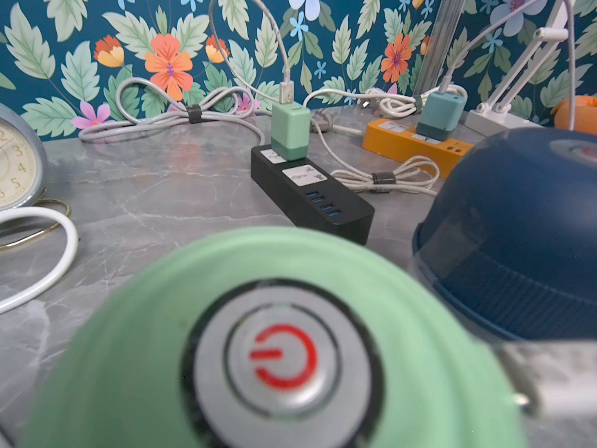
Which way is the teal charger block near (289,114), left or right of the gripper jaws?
right

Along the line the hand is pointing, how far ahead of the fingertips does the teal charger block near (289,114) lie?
233 mm

